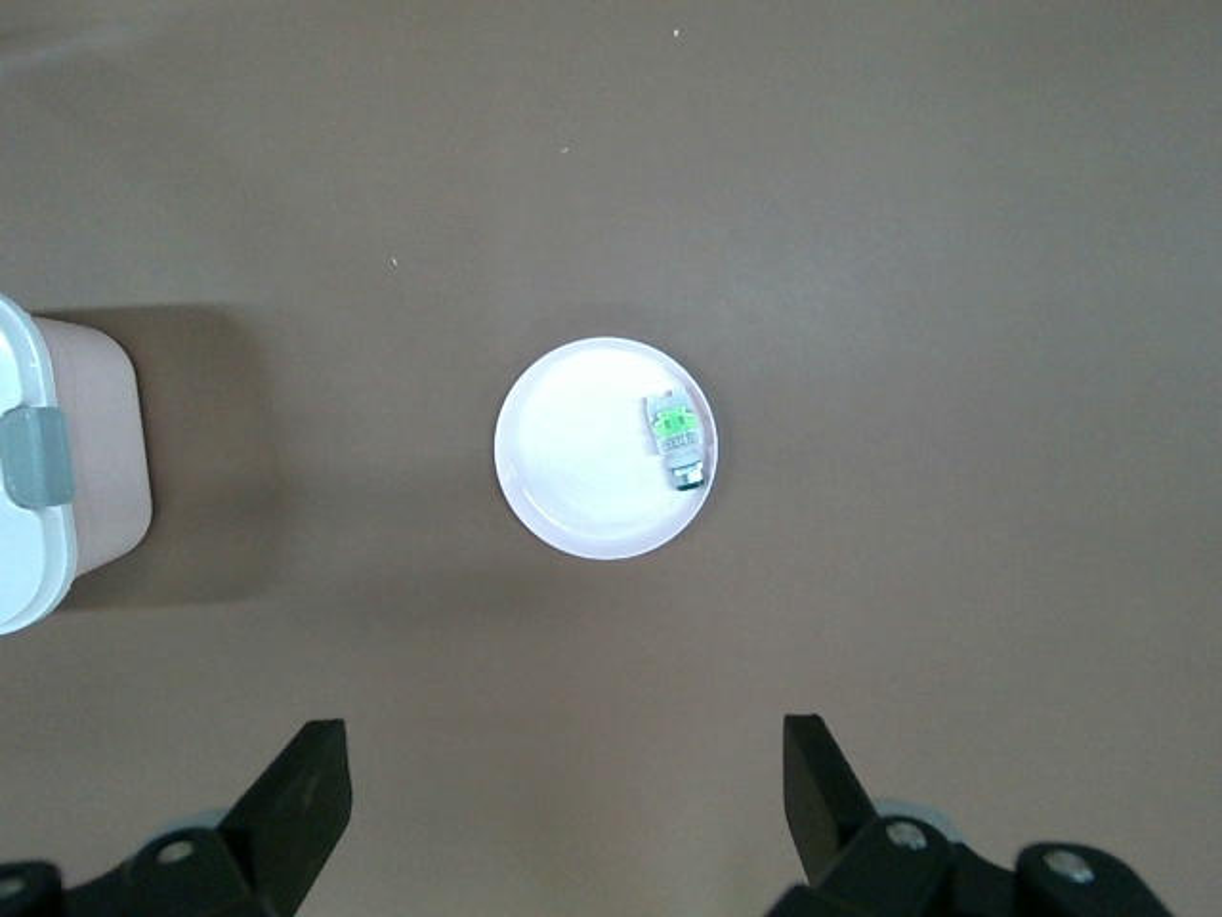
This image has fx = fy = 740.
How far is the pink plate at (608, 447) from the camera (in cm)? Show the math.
Real span: about 18.5 cm
Edges: (495, 449), (718, 449)
Span in the image = 718 - 495 = 223 px
Depth = focal length * real span / span in the image = 740 * 18.5 / 223 = 61.4 cm
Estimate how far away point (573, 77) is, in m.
0.593
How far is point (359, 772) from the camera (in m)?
0.660
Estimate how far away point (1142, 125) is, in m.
0.594
